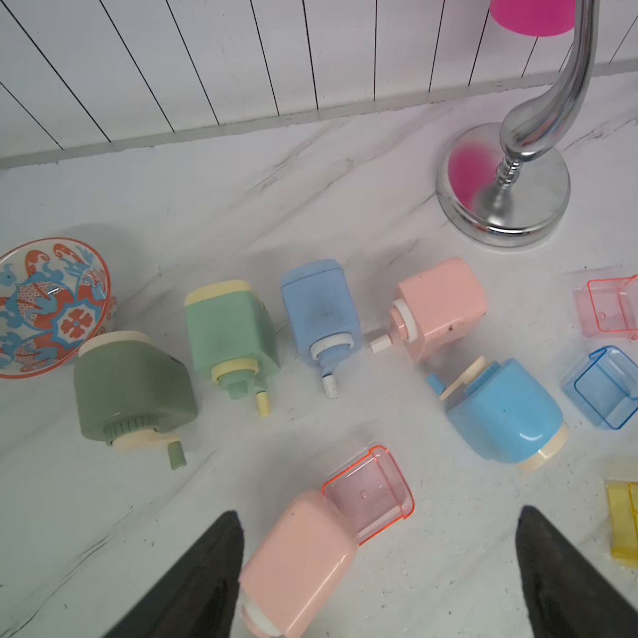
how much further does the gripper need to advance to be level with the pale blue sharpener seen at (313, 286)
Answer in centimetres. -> 19.9 centimetres
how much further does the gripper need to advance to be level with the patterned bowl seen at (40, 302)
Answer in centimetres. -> 24.9 centimetres
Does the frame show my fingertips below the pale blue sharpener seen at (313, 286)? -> yes
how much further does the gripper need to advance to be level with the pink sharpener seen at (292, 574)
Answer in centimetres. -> 6.8 centimetres
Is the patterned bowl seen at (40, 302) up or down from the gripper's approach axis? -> down
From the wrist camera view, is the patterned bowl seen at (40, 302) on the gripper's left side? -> yes
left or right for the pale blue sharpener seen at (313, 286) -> left
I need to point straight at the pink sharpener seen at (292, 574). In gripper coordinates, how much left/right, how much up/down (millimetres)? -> left: 45 millimetres, down: 143 millimetres
